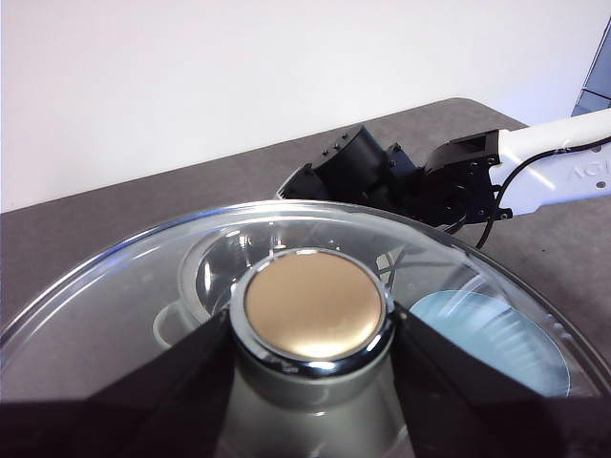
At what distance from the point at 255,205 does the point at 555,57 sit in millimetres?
1459

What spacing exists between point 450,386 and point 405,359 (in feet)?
0.077

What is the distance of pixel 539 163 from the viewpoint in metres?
0.359

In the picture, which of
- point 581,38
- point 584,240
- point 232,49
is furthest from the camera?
point 581,38

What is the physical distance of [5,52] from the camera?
24.95 inches

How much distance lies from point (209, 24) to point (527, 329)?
76.0 centimetres

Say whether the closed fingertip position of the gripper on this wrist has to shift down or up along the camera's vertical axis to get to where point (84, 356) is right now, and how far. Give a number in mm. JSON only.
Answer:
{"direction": "down", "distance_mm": 19}

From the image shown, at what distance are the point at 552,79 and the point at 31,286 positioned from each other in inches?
59.20

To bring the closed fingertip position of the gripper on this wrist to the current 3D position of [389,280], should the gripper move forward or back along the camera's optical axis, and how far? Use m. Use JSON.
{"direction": "forward", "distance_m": 0.052}

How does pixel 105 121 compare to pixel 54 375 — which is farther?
pixel 105 121

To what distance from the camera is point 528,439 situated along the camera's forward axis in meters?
0.060

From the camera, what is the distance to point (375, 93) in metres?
1.040

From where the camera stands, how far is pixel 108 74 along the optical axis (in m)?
0.725

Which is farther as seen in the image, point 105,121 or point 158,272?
point 105,121

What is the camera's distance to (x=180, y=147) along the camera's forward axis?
867 millimetres

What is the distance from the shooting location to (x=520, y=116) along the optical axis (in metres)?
1.418

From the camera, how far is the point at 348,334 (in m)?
0.103

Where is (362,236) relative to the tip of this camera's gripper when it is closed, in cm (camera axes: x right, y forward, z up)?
(2.2, 6.0, 2.4)

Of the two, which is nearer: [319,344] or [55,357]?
[319,344]

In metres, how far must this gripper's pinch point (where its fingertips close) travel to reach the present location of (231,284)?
0.061

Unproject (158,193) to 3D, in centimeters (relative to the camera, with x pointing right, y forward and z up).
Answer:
(-29.0, 81.9, 6.8)

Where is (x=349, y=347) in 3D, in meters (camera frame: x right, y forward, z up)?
(0.009, 0.100, -0.027)

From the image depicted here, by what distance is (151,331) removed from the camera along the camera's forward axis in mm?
167

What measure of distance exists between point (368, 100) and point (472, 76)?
1.136 feet

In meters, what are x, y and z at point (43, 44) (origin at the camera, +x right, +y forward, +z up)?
(-0.405, 0.653, 0.279)

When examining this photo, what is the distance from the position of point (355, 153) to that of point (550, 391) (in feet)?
0.911

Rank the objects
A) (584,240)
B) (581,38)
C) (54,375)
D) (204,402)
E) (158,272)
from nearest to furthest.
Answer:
(204,402) < (54,375) < (158,272) < (584,240) < (581,38)
